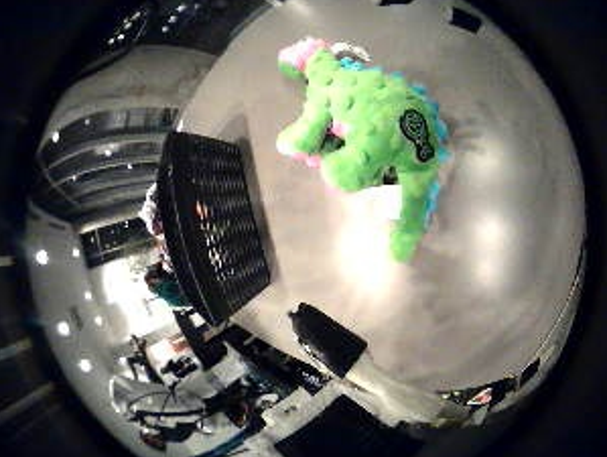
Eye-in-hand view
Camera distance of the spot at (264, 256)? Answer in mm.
Its depth is about 301 millimetres.
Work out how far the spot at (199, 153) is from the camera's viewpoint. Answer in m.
About 0.208 metres from the camera.
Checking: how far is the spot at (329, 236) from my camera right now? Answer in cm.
I'd say 20.9 centimetres.
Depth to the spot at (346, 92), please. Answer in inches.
Looks like 3.6 inches.
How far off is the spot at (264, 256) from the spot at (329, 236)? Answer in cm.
Around 15.4 centimetres, point to point.
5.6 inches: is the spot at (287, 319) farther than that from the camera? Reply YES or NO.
YES
